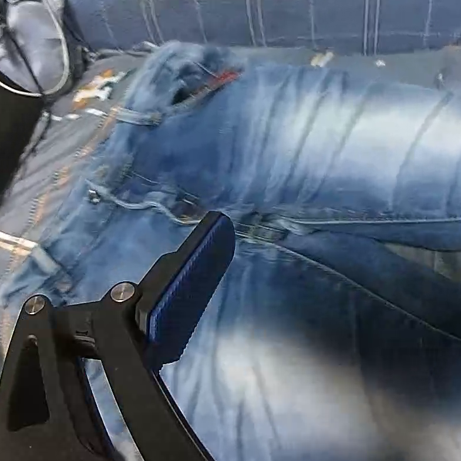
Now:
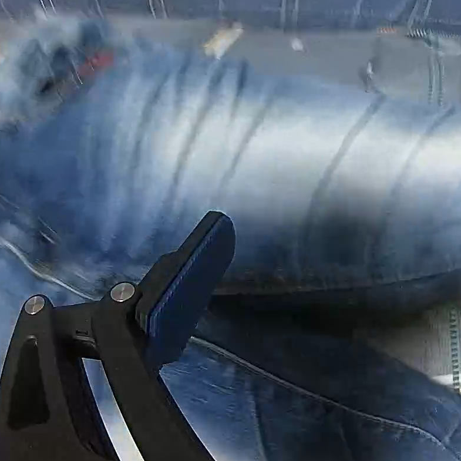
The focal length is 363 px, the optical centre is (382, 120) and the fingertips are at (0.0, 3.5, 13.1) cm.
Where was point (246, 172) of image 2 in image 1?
[352, 147]
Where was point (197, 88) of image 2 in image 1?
[312, 88]
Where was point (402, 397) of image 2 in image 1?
out of view
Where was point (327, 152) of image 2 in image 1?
[411, 132]
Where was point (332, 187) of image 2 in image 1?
[415, 156]
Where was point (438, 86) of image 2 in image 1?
out of view
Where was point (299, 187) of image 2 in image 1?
[391, 156]
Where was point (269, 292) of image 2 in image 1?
[370, 227]
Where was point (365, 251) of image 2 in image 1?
[443, 199]
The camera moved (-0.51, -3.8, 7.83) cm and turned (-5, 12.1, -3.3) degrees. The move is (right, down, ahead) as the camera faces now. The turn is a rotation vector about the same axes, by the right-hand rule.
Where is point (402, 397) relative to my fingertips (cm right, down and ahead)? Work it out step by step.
Match in image 1: out of view, so can't triangulate
Depth by eye ~ 16.2 cm
Right of the camera ~ 1.2 cm
Down from the camera ~ 15.8 cm
From the fingertips = (right, down, depth) - fingertips = (1.2, 15.8, 16.2) - (0.0, 3.5, 13.1) = (1.2, 12.3, 3.1) cm
Is that point where the fingertips would close? no
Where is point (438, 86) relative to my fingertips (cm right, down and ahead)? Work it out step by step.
Match in image 1: out of view, so can't triangulate
Depth by eye ~ 35.2 cm
Right of the camera ~ 5.6 cm
Down from the camera ~ -3.4 cm
From the fingertips = (right, down, depth) - fingertips = (5.6, -3.4, 35.2) - (0.0, 3.5, 13.1) = (5.6, -6.9, 22.1) cm
Is that point where the fingertips would close? no
